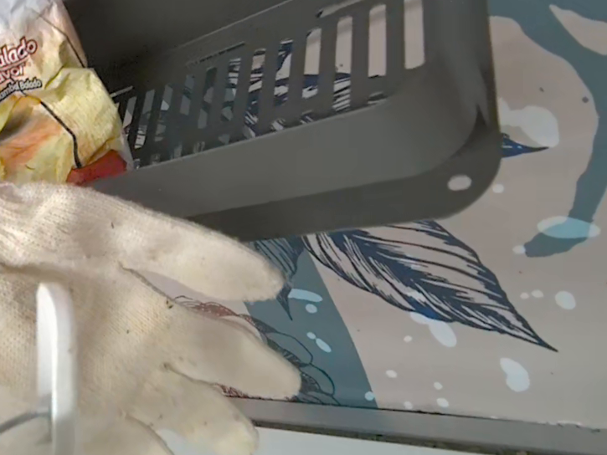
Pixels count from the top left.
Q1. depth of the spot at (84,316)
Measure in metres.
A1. 0.21 metres.

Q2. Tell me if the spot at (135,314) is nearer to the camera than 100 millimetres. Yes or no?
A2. No.

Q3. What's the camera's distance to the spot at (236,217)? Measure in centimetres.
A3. The spot at (236,217) sits about 23 centimetres away.

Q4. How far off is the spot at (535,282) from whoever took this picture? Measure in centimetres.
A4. 47 centimetres from the camera.

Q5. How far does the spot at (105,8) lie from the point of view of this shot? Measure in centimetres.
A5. I'd say 29 centimetres.

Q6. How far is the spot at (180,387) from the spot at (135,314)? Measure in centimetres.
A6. I'd say 4 centimetres.

